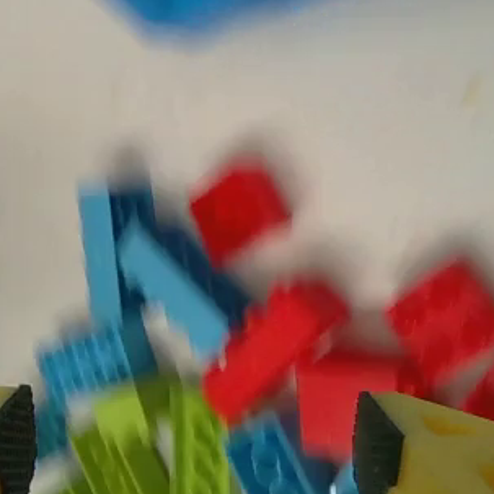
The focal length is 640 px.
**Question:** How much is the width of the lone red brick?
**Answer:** 3.9 cm

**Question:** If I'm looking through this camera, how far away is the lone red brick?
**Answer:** 26.4 cm

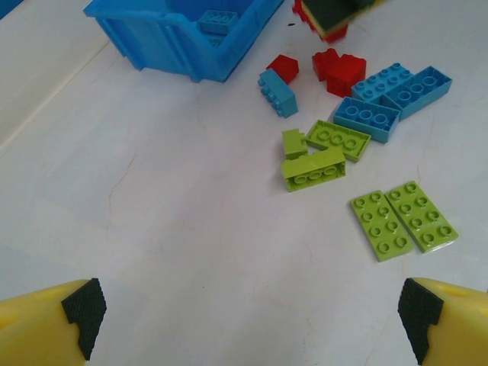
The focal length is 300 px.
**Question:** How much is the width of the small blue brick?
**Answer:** 3.0 cm

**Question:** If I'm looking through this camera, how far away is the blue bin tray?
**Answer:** 39.7 cm

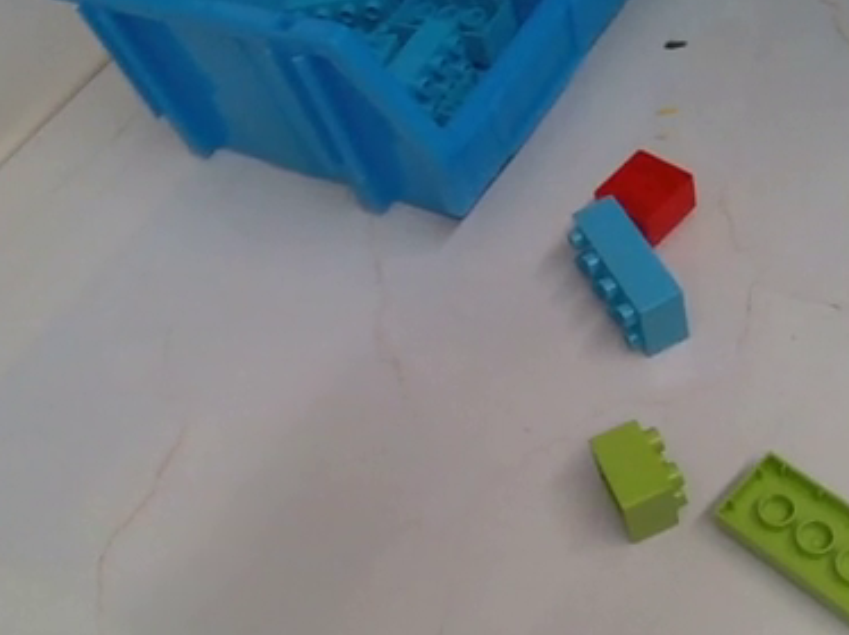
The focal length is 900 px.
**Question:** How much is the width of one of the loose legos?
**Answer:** 2.6 cm

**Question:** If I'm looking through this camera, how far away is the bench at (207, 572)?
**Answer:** 37.8 cm

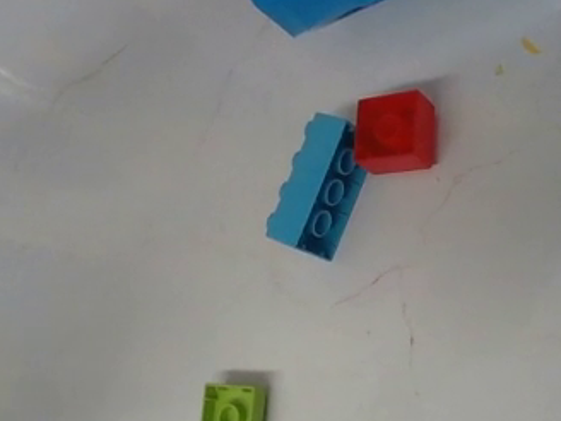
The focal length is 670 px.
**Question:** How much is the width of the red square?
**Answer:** 3.8 cm

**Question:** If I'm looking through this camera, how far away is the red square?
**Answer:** 30.3 cm

